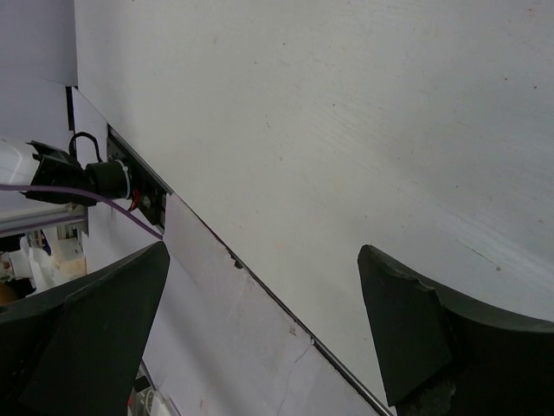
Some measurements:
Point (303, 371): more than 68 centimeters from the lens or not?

No.

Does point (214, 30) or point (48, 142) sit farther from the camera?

Point (48, 142).

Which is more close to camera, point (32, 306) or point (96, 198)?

Point (32, 306).

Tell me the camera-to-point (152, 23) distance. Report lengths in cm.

~42.2 centimeters.

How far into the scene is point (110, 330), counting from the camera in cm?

~9.7 centimeters.

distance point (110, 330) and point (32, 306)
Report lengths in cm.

~2.6 centimeters.

